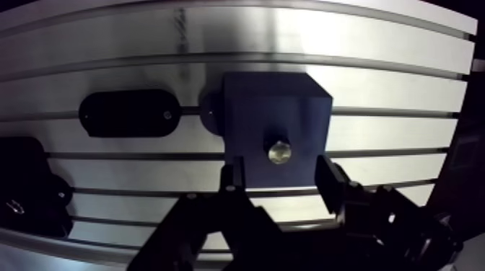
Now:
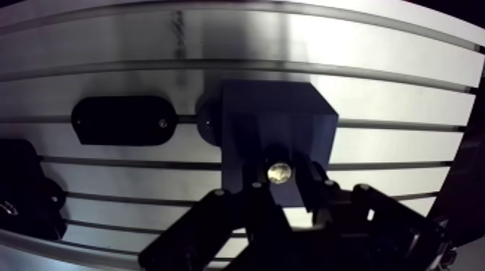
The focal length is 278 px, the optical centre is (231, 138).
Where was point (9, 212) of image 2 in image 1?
[16, 210]
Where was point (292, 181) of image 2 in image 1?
[292, 163]
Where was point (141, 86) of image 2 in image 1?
[146, 80]
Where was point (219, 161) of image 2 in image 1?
[222, 150]
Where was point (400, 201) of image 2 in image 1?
[399, 188]
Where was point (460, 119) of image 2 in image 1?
[453, 106]
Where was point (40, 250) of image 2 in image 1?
[46, 249]
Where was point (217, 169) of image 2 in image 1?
[220, 158]
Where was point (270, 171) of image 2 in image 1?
[271, 152]
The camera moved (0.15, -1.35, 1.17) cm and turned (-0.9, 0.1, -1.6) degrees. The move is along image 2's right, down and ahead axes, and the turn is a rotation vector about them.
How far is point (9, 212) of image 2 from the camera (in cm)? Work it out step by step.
Match in image 1: (16, 210)
Lens distortion: too large to triangulate
Depth ~ 29.6 cm
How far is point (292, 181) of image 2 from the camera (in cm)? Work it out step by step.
Match in image 1: (292, 163)
Lens distortion: small
Without the rotation = (292, 163) rotated by (0.9, -0.1, 1.6) degrees = (291, 160)
Shift in y = 160 - 181 = -21 px
Pixels from centre = 160 - 138 = 22 px
Depth = (focal length * move down - pixels from centre * move ahead) / shift = (278 * (-1.35) - 22 * 1.17) / (-21) = (-375.3 - 25.74) / (-21) = -401.04 / (-21) = 19.1 cm
